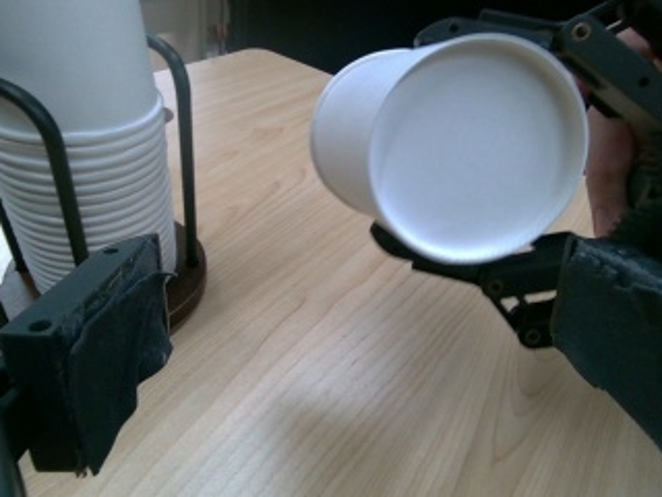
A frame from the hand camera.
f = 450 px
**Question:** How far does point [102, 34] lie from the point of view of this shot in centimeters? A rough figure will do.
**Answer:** Depth: 16 cm.

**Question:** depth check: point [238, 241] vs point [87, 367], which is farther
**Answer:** My answer is point [238, 241].

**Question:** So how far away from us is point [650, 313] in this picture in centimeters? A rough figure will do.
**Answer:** Somewhere near 7 cm.

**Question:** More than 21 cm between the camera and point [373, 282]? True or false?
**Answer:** True

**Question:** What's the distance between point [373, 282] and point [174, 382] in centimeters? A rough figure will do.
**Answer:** Straight line: 13 cm.

